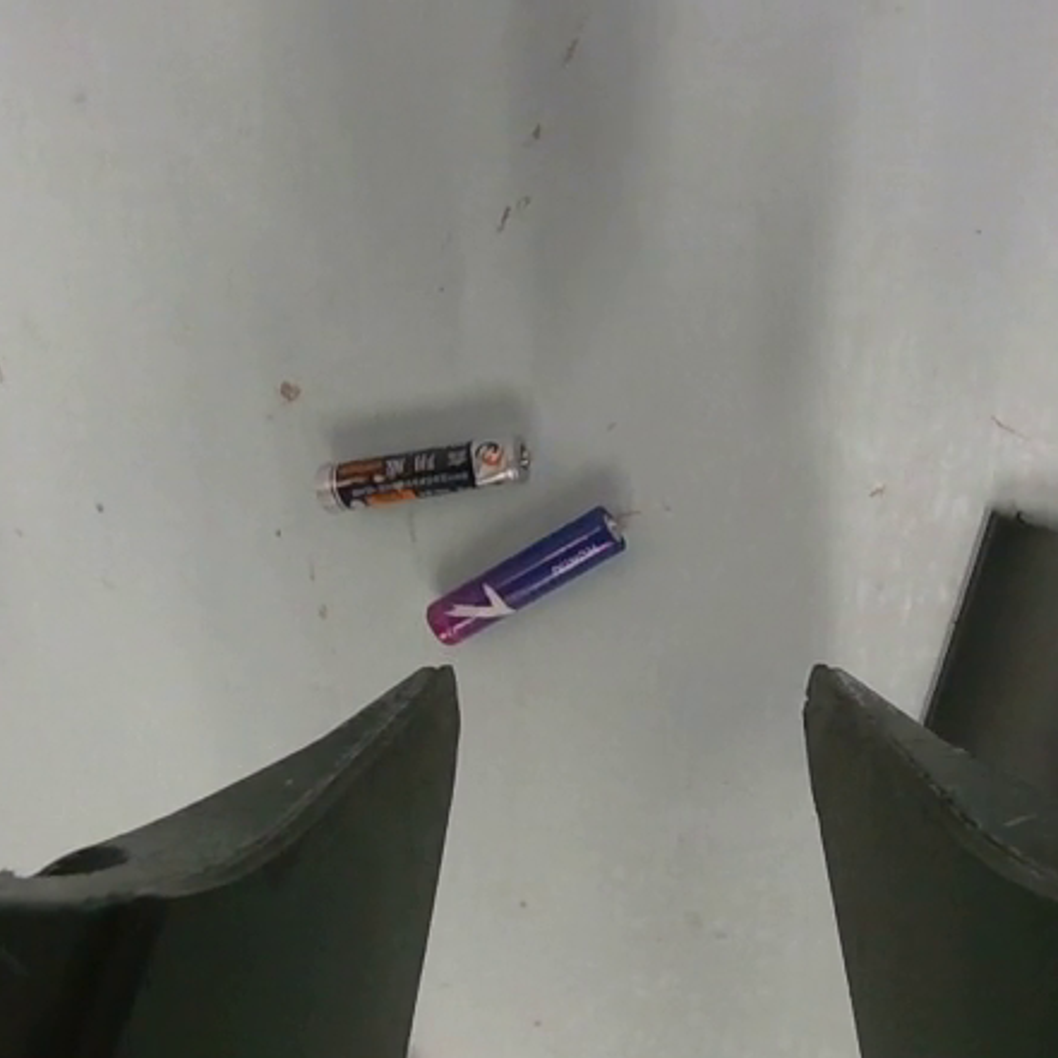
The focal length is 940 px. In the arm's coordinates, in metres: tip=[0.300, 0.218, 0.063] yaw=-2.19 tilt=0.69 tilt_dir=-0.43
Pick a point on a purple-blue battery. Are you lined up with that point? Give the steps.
Purple-blue battery: pixel (581, 545)
Where the gripper would land if lowered straight down: (667, 613)
Offset right in the image ~ -0.015 m
Offset up in the image ~ 0.016 m
Image right, in the arm's axes = (cos(yaw), sin(yaw)) = (cos(-2.19), sin(-2.19)) = (-0.580, -0.814)
Image up, in the arm's axes = (-sin(yaw), cos(yaw)) = (0.814, -0.580)
Move = offset right * image right + offset up * image up = -0.015 * (-0.580, -0.814) + 0.016 * (0.814, -0.580) = (0.022, 0.003) m
New position = tip + move = (0.300, 0.218) + (0.022, 0.003) = (0.322, 0.221) m
Distance to move = sqrt(0.022**2 + 0.003**2) = 0.022 m
Lined up (within 0.02 m)? 0.022 >= 0.02, so no
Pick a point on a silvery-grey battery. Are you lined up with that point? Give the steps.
Silvery-grey battery: pixel (469, 466)
Where the gripper would land if lowered straight down: (667, 613)
Offset right in the image ~ -0.037 m
Offset up in the image ~ 0.031 m
Image right, in the arm's axes = (cos(yaw), sin(yaw)) = (cos(-2.19), sin(-2.19)) = (-0.580, -0.814)
Image up, in the arm's axes = (-sin(yaw), cos(yaw)) = (0.814, -0.580)
Move = offset right * image right + offset up * image up = -0.037 * (-0.580, -0.814) + 0.031 * (0.814, -0.580) = (0.047, 0.012) m
New position = tip + move = (0.300, 0.218) + (0.047, 0.012) = (0.347, 0.230) m
Distance to move = sqrt(0.047**2 + 0.012**2) = 0.049 m
Lined up (within 0.02 m)? 0.049 >= 0.02, so no
